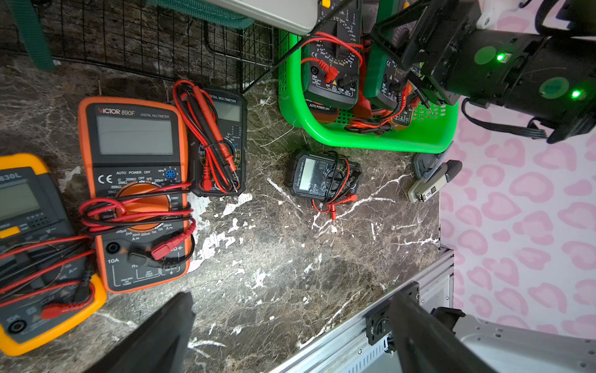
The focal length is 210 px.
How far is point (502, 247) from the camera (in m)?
0.58
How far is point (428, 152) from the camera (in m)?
0.36
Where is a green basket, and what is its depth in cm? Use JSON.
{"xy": [427, 136], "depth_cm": 41.6}
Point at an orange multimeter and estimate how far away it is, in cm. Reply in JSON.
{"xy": [139, 222], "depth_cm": 18.9}
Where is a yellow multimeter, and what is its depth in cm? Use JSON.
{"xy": [46, 262], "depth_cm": 16.9}
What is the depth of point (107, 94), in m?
0.21
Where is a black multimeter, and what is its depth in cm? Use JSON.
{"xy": [230, 104], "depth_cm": 24.8}
